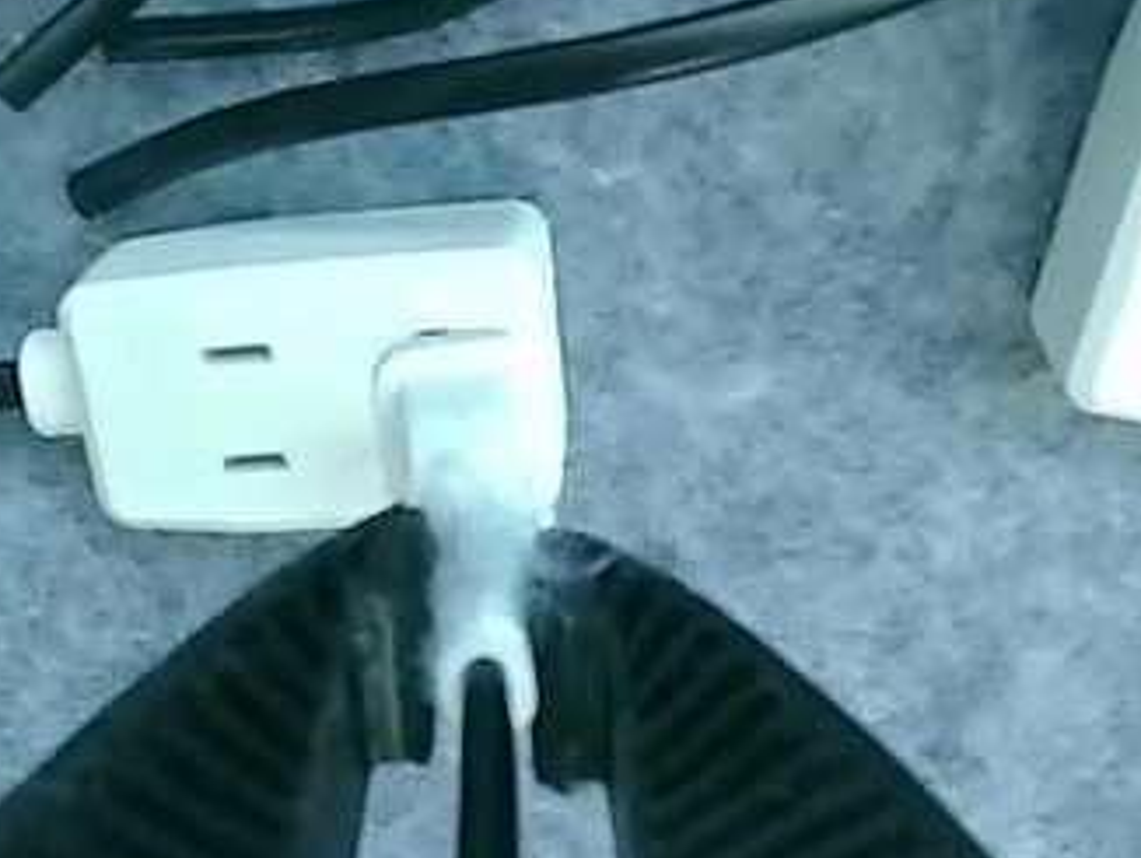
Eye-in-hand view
If the white outlet block located at [229, 379] were turned to face toward the white plug located at [470, 390], which way would it face in the image, left or right? Right
Which is nearer the right edge of the frame, the white outlet block located at [229, 379] or the white plug located at [470, 390]? The white plug
